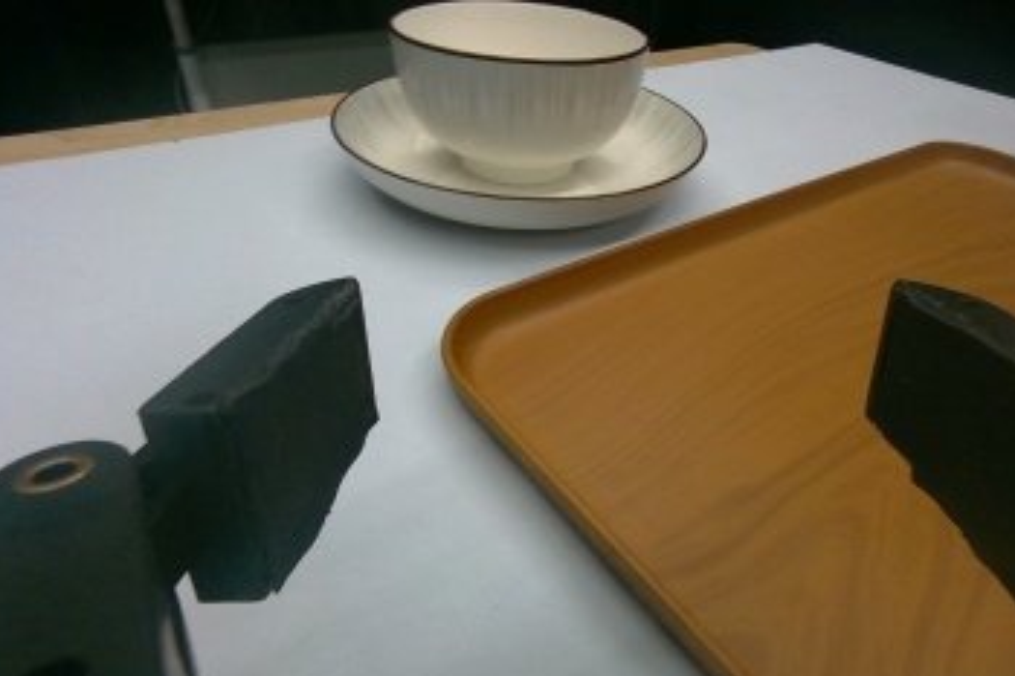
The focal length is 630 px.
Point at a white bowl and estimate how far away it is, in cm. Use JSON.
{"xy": [517, 71], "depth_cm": 24.0}
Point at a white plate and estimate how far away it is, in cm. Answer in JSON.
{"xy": [587, 207], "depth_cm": 25.1}
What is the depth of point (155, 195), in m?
0.282
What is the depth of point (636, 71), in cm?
26.9
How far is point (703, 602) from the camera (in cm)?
14.2
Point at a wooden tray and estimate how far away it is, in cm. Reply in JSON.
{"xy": [659, 369], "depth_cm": 20.8}
